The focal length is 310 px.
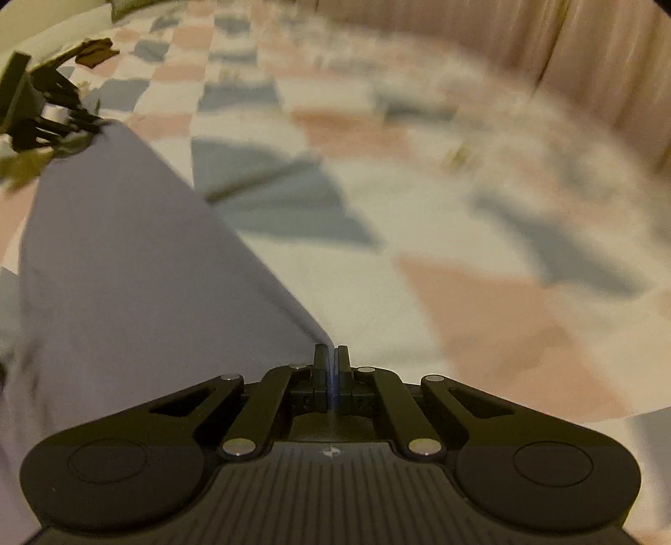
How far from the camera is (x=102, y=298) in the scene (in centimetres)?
16.6

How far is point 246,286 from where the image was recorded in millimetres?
192

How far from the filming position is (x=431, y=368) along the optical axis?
0.629ft

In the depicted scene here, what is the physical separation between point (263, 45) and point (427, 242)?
720 millimetres

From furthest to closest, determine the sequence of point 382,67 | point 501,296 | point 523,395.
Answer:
point 382,67 → point 501,296 → point 523,395

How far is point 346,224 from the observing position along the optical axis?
0.255 meters

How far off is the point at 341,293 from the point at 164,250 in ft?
0.430

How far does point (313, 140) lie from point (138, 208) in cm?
20.3

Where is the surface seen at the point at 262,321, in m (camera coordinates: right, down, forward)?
(-0.039, 0.020, 0.170)

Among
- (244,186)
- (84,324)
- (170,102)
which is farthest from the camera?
(170,102)

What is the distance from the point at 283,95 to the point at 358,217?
274 mm

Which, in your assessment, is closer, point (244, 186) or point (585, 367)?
point (585, 367)

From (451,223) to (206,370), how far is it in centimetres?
23.5

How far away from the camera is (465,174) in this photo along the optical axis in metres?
0.333

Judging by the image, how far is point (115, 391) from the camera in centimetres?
13.1

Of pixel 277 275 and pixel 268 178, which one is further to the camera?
pixel 268 178

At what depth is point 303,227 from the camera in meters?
0.249

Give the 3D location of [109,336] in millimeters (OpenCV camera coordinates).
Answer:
(-129, 29, 147)

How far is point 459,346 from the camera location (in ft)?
0.661

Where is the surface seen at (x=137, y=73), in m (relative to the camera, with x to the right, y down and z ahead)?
(-0.427, -0.464, 0.471)

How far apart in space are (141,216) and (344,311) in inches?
7.14

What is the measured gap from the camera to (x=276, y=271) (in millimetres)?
218

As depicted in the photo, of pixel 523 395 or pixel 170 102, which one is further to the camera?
pixel 170 102
